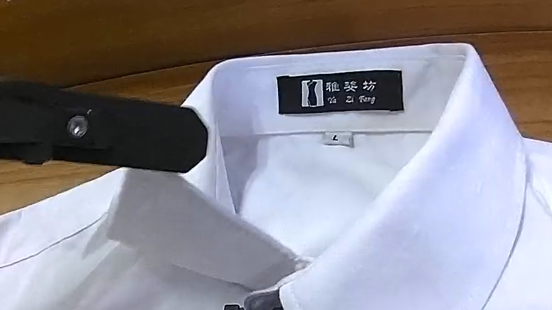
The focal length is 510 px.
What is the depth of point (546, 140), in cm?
17.4
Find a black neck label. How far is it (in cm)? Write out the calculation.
Location: (339, 93)
Endpoints: (339, 71), (340, 112)
Size in the image = √((340 − 339)² + (112 − 71)²) = 41 px
True size ≈ 1.6 cm
Depth = focal length × true size ÷ size in the image = 510 × 1.6 ÷ 41 = 19.9 cm
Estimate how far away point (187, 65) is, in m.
0.283
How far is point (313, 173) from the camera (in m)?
0.200
